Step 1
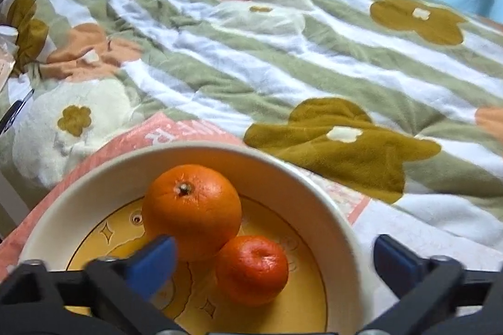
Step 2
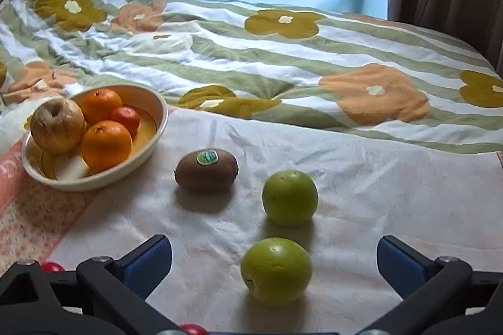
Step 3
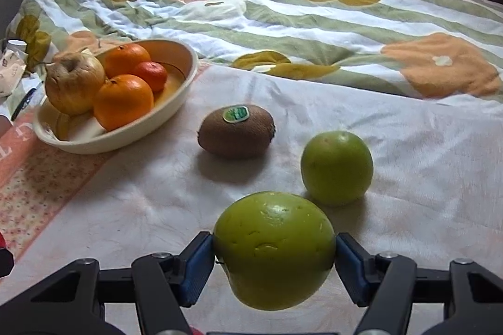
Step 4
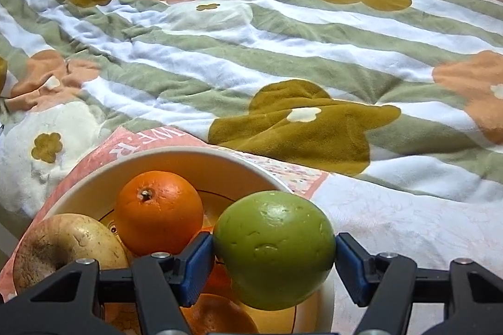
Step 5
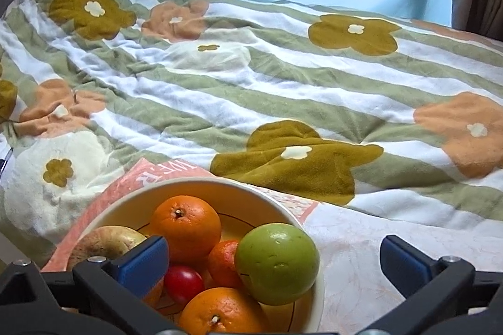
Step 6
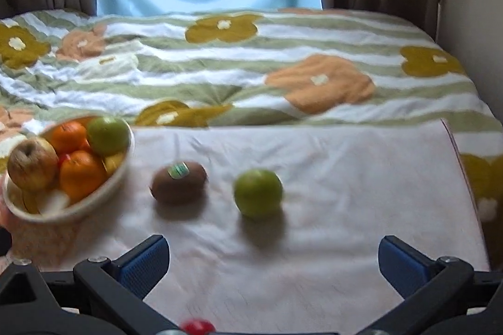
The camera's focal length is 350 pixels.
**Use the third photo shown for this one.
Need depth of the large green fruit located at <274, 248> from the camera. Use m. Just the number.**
0.119

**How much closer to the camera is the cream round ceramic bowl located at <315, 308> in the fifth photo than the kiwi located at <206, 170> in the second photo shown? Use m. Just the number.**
0.127

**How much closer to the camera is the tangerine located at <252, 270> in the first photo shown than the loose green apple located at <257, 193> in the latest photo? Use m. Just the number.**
0.176

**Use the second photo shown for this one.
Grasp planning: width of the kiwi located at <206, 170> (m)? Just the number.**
0.046

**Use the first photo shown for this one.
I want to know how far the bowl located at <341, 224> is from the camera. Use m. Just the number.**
0.181

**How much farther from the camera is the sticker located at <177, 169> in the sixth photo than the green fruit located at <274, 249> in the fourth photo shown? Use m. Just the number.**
0.251

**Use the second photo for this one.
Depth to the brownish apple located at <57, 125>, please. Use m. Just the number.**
0.348

